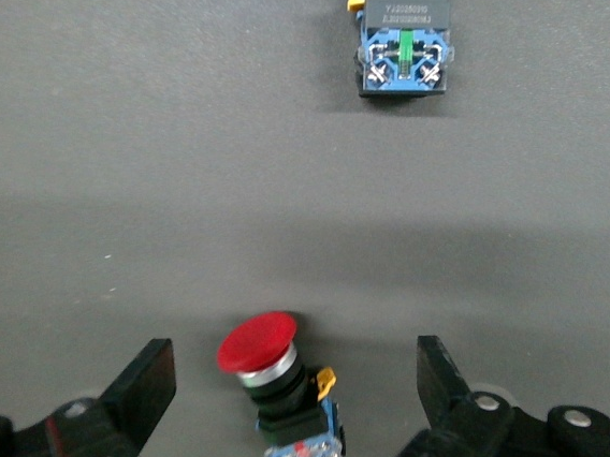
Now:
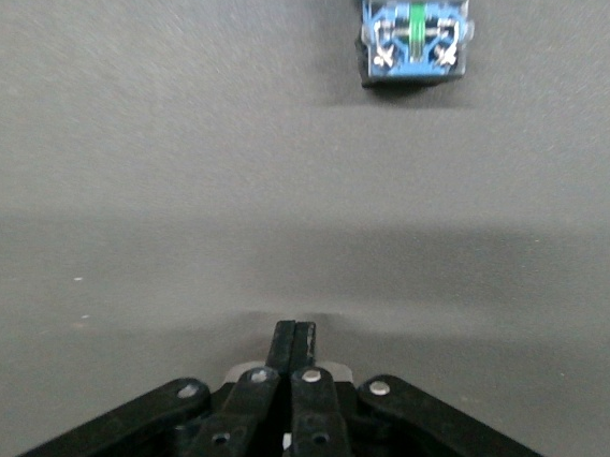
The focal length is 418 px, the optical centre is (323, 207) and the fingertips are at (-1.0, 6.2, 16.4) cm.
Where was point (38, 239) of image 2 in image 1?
[73, 221]
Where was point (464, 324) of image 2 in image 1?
[443, 307]
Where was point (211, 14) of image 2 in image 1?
[228, 29]
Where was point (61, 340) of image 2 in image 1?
[92, 309]
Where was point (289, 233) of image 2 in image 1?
[291, 222]
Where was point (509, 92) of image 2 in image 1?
[489, 104]
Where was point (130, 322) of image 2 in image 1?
[151, 295]
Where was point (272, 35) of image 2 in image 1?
[281, 49]
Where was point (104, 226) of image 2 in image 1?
[131, 212]
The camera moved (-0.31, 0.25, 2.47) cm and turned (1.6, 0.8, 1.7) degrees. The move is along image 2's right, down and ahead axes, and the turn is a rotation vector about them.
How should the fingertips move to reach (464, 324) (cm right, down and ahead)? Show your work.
In image 1: (443, 307)
Lens distortion: small
Corrected for the turn = (443, 307) rotated by (-1.6, -0.8, -1.7) degrees = (441, 315)
Shift in x = 441 - 464 = -23 px
Pixels from centre = 441 - 323 = 118 px
Depth = (focal length * move right - pixels from centre * move ahead) / shift = (418 * (-0.31) - 118 * 2.47) / (-23) = (-129.58 - 291.46) / (-23) = -421.04 / (-23) = 18.3 cm
Right of the camera = (x - centre x) * depth / focal length = (464 - 323) * 18.3 / 418 = 6.2 cm
Down from the camera = (y - centre y) * depth / focal length = (324 - 207) * 18.3 / 418 = 5.1 cm
From the fingertips = (right, down, depth) - fingertips = (6.2, 5.1, 18.3) - (-1.0, 6.2, 16.4) = (7.2, -1.1, 1.9) cm
Between the fingers? no
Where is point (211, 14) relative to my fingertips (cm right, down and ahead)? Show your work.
In image 1: (228, 29)
Lens distortion: small
Corrected for the turn = (228, 29) rotated by (-1.6, -0.8, -1.7) degrees = (218, 45)
Shift in y = 45 - 14 = 31 px
Pixels from centre = 45 - 207 = -162 px
Depth = (focal length * move down - pixels from centre * move ahead) / shift = (418 * 0.25 - (-162) * 2.47) / 31 = (104.5 - (-400.14)) / 31 = 504.64 / 31 = 16.3 cm
Right of the camera = (x - centre x) * depth / focal length = (211 - 323) * 16.3 / 418 = -4.4 cm
Down from the camera = (y - centre y) * depth / focal length = (14 - 207) * 16.3 / 418 = -7.5 cm
From the fingertips = (right, down, depth) - fingertips = (-4.4, -7.5, 16.3) - (-1.0, 6.2, 16.4) = (-3.4, -13.7, -0.1) cm
Between the fingers? no
